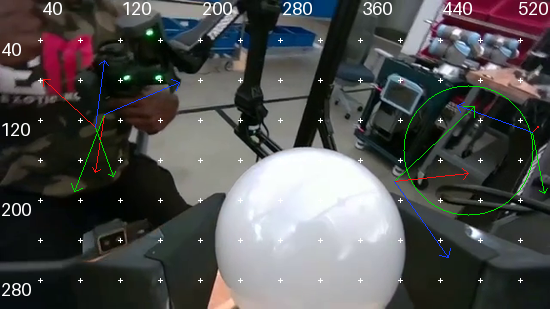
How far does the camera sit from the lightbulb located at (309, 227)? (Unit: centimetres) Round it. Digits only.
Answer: 8
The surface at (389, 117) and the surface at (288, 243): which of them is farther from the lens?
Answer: surface at (389, 117)
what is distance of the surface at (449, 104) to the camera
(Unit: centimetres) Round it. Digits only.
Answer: 214
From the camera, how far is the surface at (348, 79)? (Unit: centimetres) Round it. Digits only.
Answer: 311
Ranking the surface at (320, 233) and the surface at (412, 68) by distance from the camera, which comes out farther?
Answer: surface at (412, 68)
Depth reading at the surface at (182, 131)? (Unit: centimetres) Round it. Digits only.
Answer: 227
